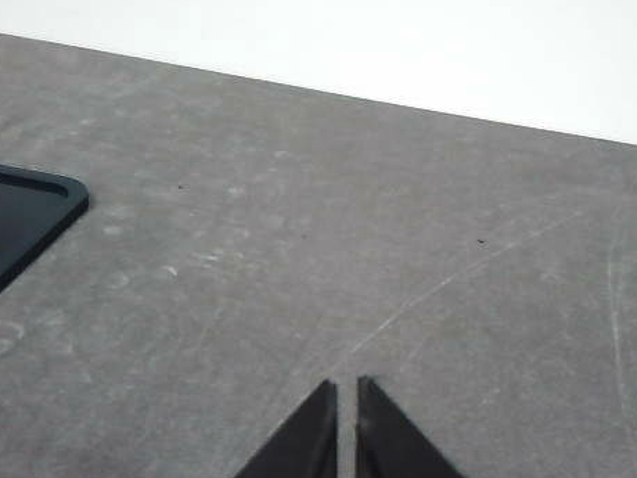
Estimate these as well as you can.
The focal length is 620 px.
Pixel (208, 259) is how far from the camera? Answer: Close to 39.3 centimetres.
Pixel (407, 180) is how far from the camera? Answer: Close to 53.8 centimetres.
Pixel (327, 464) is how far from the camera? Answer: Close to 9.6 centimetres.
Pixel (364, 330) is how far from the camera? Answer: Close to 35.1 centimetres.
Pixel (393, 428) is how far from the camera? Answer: Close to 10.0 centimetres.
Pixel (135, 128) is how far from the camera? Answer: Close to 55.8 centimetres.
